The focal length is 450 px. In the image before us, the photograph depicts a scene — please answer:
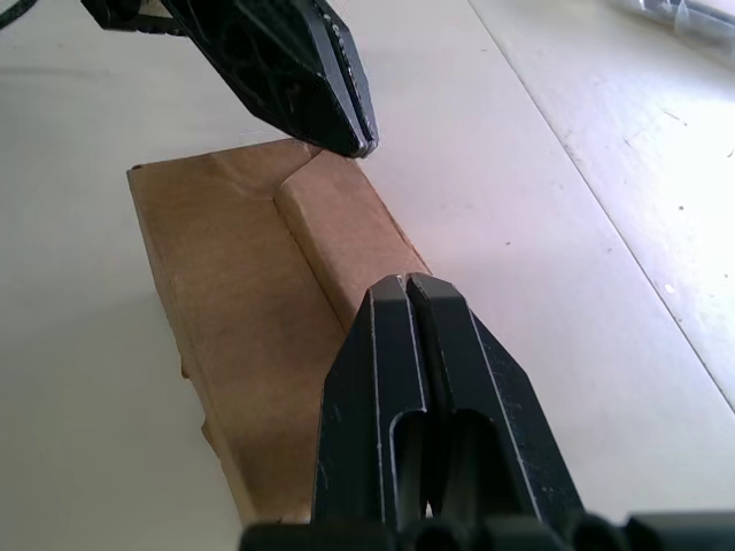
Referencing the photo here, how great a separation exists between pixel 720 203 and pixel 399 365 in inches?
11.70

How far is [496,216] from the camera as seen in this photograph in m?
0.237

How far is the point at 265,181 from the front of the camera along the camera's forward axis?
133 mm

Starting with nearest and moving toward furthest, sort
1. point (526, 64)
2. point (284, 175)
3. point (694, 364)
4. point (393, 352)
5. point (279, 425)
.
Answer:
point (393, 352)
point (279, 425)
point (284, 175)
point (694, 364)
point (526, 64)

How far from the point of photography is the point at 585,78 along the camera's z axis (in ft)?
1.085

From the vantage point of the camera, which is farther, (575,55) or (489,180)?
(575,55)

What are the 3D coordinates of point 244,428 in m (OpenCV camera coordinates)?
(-0.027, 0.034, 0.096)

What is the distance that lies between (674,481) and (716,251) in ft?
0.458

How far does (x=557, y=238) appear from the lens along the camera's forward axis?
0.234 metres

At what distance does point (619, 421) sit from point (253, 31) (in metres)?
0.190

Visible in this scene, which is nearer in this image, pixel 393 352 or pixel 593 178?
pixel 393 352

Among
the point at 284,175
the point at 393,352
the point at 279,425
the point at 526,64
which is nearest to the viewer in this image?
the point at 393,352

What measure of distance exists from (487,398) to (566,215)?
0.211 meters

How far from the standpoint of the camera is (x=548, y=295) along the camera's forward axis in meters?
0.213

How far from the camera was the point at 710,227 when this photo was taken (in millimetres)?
255

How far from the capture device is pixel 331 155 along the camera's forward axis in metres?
0.140

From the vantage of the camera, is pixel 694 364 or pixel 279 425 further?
pixel 694 364

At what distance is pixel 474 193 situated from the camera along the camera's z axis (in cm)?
24.4

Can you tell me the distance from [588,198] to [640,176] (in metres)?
0.048

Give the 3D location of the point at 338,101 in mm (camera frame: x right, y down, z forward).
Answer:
(-7, -40, 105)

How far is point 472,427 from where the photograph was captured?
6.1 centimetres

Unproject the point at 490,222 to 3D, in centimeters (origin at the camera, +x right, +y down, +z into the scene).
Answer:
(6.4, -2.6, 23.4)
